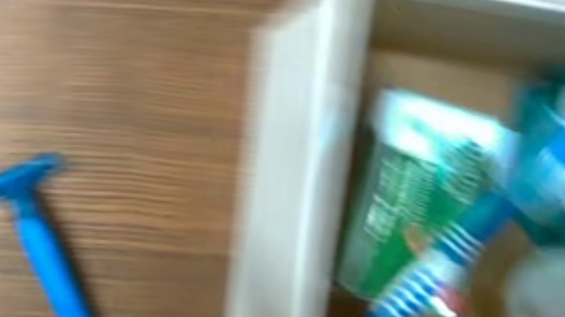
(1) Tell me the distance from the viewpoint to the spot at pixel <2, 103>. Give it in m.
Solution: Maybe 0.258 m.
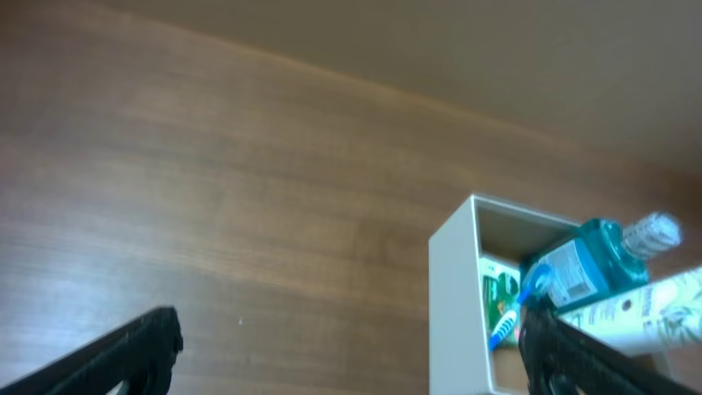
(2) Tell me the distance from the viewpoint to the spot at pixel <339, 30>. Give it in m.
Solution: Maybe 0.543 m.
